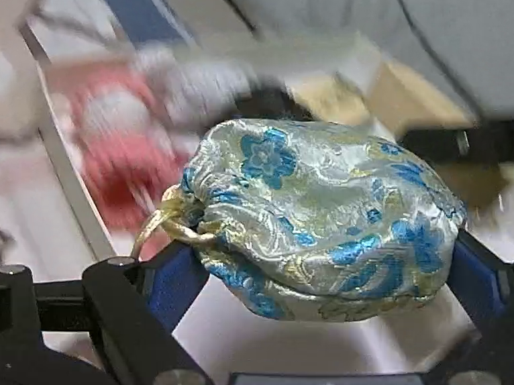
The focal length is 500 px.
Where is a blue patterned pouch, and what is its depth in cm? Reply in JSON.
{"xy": [322, 223], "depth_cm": 12.8}
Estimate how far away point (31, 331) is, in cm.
6.8
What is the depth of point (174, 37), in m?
0.46
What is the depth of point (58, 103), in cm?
29.3
